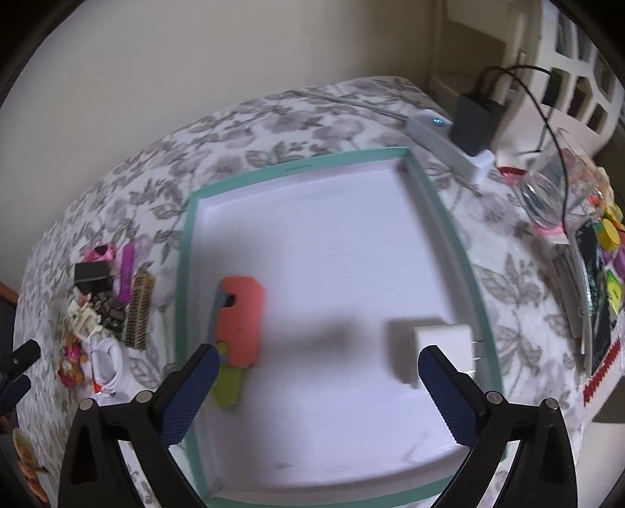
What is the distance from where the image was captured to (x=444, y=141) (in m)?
0.21

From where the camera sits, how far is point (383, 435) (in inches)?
5.53

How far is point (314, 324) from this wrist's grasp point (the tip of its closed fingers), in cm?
5.0

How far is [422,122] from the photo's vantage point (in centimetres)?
22.7

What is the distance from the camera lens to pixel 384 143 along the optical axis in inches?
9.92

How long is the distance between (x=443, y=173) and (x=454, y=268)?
0.12 meters

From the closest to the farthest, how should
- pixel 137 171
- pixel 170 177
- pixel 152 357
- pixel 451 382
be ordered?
pixel 451 382 → pixel 152 357 → pixel 170 177 → pixel 137 171

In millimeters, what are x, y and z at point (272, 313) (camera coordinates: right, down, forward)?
(-34, 30, 186)

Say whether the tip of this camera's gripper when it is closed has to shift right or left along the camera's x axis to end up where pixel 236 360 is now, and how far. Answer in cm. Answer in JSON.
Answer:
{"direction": "left", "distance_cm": 5.8}

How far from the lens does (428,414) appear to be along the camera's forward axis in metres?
0.14

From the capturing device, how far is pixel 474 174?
0.21m

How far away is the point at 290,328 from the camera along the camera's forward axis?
7.09 inches

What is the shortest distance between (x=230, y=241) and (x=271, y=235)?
0.04m

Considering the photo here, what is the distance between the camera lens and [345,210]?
8.48 inches

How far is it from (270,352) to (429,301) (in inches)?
5.08

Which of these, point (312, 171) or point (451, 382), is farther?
point (312, 171)

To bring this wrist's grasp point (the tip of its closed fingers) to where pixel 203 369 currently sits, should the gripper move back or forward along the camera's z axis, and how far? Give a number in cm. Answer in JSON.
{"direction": "back", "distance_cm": 4.2}

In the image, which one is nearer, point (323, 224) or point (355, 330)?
point (355, 330)

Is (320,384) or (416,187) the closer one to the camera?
(320,384)

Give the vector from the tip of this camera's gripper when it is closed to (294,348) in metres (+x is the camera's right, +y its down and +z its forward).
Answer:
(-0.018, 0.018, 0.045)

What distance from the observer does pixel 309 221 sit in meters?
0.21

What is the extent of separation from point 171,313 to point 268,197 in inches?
5.93

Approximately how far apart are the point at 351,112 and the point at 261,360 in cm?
33.2

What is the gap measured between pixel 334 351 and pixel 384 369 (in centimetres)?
3.9

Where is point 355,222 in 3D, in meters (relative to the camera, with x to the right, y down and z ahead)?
(0.034, -0.048, 0.210)

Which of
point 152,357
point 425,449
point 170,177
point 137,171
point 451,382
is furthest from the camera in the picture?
point 137,171

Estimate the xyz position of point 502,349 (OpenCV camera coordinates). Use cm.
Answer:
(15.6, 6.2, 15.0)
